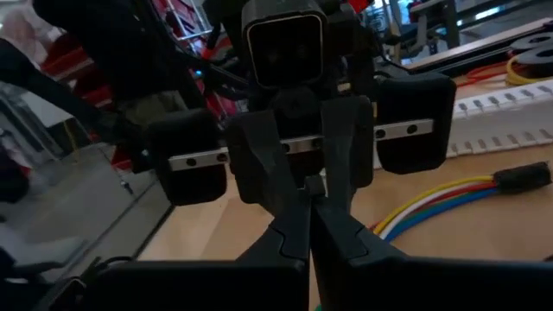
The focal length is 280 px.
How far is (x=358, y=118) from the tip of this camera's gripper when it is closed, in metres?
0.069

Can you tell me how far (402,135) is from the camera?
0.556 ft

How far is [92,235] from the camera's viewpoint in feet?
7.217

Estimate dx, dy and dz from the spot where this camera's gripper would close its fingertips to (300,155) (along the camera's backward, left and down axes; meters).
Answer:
(-0.060, -0.003, -0.018)

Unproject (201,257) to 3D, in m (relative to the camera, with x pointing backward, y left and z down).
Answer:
(-0.347, 0.095, 0.127)

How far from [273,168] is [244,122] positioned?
0.034 meters

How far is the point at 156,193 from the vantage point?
96.25 inches

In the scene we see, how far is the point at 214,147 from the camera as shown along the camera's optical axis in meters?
0.178

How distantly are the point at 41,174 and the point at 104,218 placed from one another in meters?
2.380

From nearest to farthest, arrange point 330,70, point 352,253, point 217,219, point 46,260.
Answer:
point 352,253, point 330,70, point 217,219, point 46,260

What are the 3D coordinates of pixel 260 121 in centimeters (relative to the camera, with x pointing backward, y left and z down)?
(-15.8, 1.0, -1.9)

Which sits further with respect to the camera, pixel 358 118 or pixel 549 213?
pixel 549 213

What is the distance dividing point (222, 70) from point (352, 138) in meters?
0.490

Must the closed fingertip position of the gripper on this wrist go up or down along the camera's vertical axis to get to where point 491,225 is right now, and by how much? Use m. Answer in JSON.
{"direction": "down", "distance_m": 0.041}

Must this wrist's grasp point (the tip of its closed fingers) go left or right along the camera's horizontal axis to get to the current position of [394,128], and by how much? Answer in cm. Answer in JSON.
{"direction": "right", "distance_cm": 6.0}

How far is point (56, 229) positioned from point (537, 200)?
131.18 inches

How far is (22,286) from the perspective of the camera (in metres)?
0.653

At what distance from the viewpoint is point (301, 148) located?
0.167 m

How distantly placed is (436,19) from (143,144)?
2.313 metres

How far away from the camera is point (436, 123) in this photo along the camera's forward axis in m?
0.171

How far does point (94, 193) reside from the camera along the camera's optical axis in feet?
9.916

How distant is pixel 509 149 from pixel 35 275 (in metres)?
0.976

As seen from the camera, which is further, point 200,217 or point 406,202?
point 200,217

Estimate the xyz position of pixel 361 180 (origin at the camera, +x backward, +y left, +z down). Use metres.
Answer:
(-0.151, -0.045, 0.014)

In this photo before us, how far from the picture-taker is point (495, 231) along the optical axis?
22.6 cm

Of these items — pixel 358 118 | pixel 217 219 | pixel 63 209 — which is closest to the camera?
pixel 358 118
